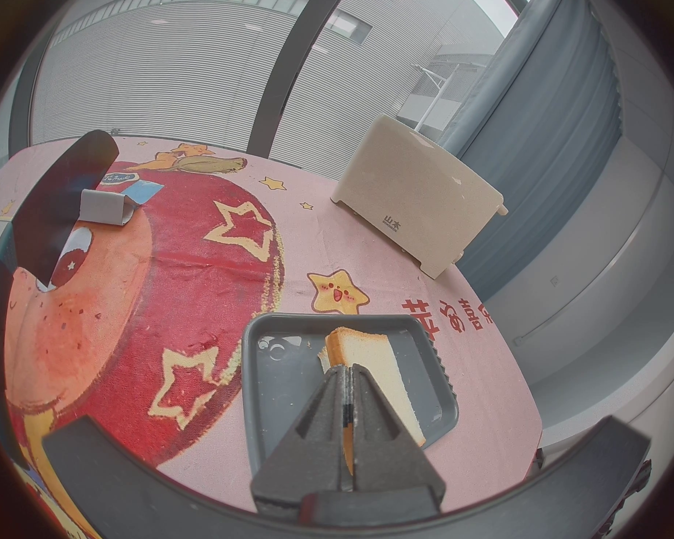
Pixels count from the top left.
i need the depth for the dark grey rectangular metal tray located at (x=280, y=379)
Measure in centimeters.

About 10.0 centimeters.

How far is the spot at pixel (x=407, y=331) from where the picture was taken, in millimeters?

174 millimeters.

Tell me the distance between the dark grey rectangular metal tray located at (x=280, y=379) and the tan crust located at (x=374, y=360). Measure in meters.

0.055 meters or so.

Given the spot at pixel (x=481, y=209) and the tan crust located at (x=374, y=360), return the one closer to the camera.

The tan crust located at (x=374, y=360) is nearer.

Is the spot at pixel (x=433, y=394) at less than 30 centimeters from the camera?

yes

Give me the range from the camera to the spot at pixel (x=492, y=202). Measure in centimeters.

20.9 centimeters, roughly.

